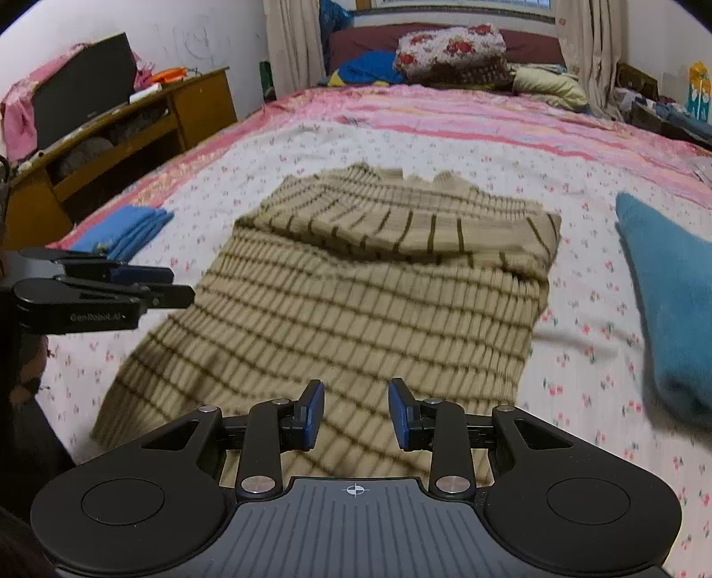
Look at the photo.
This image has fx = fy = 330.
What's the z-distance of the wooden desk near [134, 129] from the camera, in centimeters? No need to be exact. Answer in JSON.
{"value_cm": 100}

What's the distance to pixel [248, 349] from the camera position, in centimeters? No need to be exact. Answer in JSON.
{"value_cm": 29}

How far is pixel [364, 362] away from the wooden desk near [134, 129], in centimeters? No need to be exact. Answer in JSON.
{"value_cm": 143}

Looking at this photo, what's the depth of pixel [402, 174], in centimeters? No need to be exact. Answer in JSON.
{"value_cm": 48}

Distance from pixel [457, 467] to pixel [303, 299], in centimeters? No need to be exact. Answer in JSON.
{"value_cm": 26}

